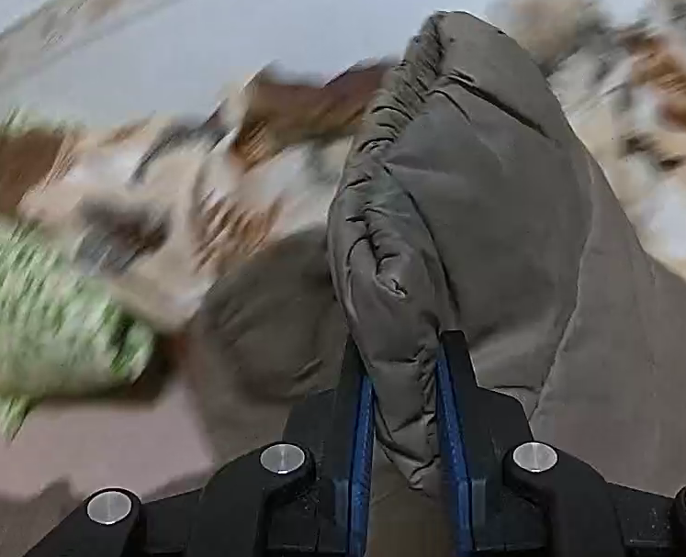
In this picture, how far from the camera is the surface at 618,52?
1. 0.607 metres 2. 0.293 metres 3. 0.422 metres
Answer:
1. 0.607 metres
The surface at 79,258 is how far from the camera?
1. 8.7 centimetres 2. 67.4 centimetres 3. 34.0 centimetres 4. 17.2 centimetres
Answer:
2. 67.4 centimetres
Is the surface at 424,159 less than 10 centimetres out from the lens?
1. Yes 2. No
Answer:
2. No
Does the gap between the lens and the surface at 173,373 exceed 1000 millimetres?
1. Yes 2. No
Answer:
2. No
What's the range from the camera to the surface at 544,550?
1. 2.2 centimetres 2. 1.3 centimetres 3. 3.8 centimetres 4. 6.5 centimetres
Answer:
4. 6.5 centimetres
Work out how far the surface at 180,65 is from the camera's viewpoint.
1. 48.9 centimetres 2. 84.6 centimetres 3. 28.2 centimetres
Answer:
2. 84.6 centimetres
